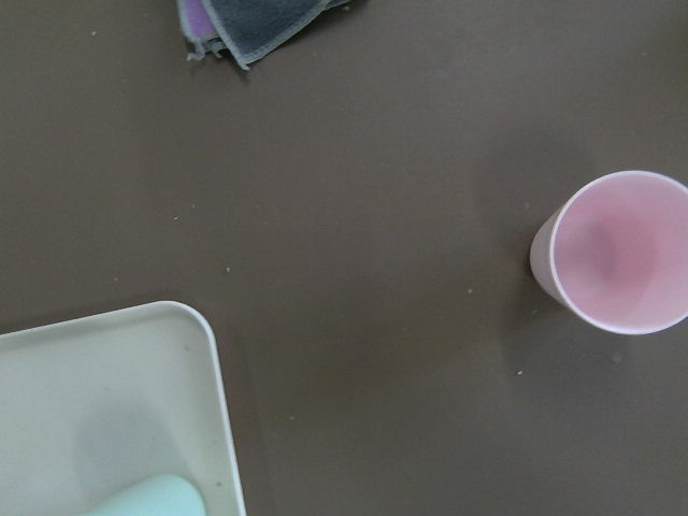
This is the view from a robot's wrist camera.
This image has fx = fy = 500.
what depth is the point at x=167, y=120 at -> 35.6 cm from the camera.
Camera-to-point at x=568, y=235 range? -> Depth: 31.7 cm.
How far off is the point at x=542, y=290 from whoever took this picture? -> 32.0 cm.
